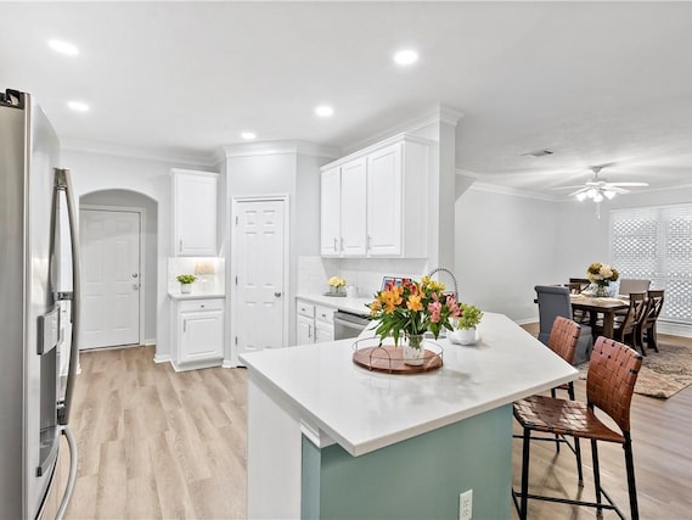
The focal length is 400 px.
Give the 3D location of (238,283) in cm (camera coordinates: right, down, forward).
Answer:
(-127, 27, 478)

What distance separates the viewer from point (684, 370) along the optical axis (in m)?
4.76

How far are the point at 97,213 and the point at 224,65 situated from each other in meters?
3.96

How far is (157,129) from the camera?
13.8 ft

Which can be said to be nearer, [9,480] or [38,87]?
[9,480]

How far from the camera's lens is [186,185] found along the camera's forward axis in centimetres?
496

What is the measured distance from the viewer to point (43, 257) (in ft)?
3.82

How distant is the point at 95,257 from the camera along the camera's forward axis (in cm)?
566

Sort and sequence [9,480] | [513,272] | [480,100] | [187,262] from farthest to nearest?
[513,272] > [187,262] > [480,100] > [9,480]

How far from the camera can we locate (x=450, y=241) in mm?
3549

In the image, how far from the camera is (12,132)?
1039mm

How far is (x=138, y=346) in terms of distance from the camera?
5.89 metres

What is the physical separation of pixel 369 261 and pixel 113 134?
3114 millimetres

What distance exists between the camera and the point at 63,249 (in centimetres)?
409

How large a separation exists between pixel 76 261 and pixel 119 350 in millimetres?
4982

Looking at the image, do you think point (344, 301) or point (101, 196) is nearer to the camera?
point (344, 301)

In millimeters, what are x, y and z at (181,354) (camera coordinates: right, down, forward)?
(-1894, 1094, 4648)

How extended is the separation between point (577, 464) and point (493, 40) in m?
2.64

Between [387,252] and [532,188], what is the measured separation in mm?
5165

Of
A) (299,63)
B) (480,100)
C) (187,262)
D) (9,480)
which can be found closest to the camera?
(9,480)

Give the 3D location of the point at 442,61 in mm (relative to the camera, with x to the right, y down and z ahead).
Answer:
(641, -1320, 2667)

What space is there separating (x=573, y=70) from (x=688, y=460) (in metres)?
2.75

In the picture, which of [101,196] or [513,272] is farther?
[513,272]
